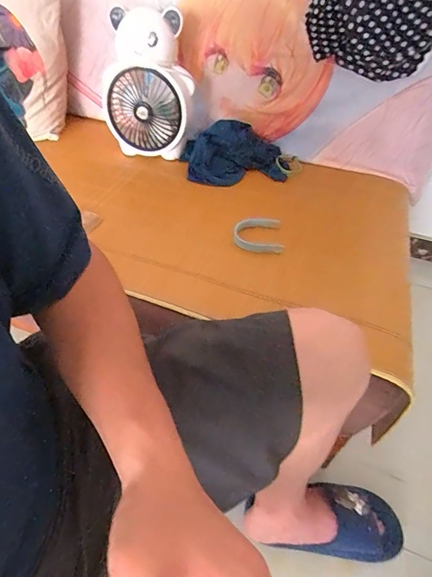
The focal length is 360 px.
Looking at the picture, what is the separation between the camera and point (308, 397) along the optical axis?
0.371m

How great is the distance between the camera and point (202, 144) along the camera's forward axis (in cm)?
91.2

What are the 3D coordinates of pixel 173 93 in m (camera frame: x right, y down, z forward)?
(-0.101, -0.454, 0.839)

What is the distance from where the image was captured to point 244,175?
895mm

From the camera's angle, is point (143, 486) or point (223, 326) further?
point (223, 326)

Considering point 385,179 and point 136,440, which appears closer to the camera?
point 136,440

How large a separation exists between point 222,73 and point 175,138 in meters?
0.193

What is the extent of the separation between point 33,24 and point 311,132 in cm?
73.0

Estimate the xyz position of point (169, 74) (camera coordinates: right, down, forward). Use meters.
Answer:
(-0.107, -0.485, 0.817)

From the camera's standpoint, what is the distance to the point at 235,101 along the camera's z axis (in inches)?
37.01

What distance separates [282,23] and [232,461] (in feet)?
2.875

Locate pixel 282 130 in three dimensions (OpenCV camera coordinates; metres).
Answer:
(0.169, -0.400, 0.926)

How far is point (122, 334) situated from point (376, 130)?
31.37 inches

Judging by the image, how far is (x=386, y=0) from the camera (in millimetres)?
672

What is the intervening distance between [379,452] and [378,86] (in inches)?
30.93

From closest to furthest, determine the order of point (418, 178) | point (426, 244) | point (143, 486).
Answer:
1. point (143, 486)
2. point (418, 178)
3. point (426, 244)

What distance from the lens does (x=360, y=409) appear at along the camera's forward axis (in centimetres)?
53.5

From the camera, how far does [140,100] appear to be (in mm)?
870

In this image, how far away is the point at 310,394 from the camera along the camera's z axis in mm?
370

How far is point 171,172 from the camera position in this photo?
3.024 ft

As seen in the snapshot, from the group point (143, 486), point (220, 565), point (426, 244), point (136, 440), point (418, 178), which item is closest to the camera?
point (220, 565)

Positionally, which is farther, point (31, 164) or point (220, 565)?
point (31, 164)

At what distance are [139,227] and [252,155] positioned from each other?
14.84 inches
